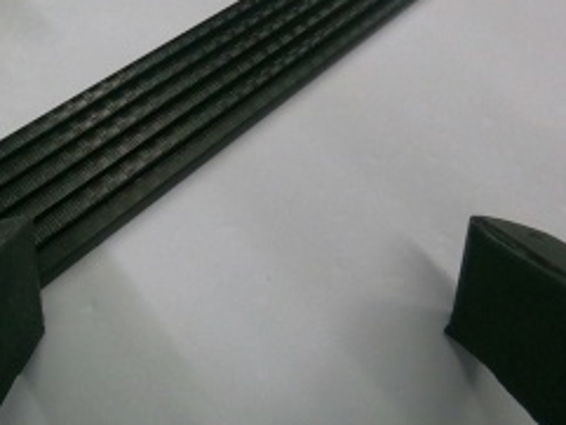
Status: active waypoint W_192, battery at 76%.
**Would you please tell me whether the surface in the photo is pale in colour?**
Yes, the surface is a pale whitish grey.

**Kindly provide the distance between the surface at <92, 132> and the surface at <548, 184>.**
Around 10.6 centimeters.

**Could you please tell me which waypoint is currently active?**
The active waypoint is W_192.

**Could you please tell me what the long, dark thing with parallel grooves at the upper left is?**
It looks like a long black ribbed strip or bar, though its exact purpose isn't clear.

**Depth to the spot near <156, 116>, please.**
Around 12.0 centimeters.

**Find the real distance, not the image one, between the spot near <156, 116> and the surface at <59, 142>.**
Around 2.3 centimeters.

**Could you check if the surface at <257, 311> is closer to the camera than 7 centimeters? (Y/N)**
N.

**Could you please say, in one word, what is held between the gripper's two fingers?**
Nothing

